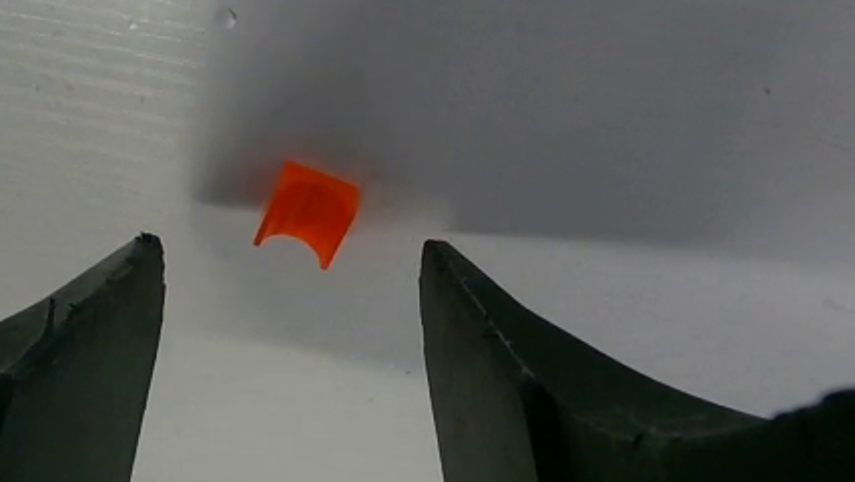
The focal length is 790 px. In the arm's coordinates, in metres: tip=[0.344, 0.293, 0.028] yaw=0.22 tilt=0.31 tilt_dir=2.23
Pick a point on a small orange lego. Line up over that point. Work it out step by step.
Small orange lego: at (312, 205)
Going straight down, the gripper lands at: (298, 225)
Error right in the picture ≈ 0.003 m
Error up in the picture ≈ 0.003 m
Picture right, in the arm's axes = (cos(yaw), sin(yaw)) = (cos(0.22), sin(0.22)) = (0.976, 0.218)
Picture up, in the arm's axes = (-sin(yaw), cos(yaw)) = (-0.218, 0.976)
Move = error right * picture right + error up * picture up = 0.003 * (0.976, 0.218) + 0.003 * (-0.218, 0.976) = (0.002, 0.004) m
Goal = tip + move = (0.344, 0.293) + (0.002, 0.004) = (0.346, 0.297) m
Distance to move = sqrt(0.002^2 + 0.004^2) = 0.004 m
Lined up before moving (within 0.02 m)? 0.004 < 0.02, so yes
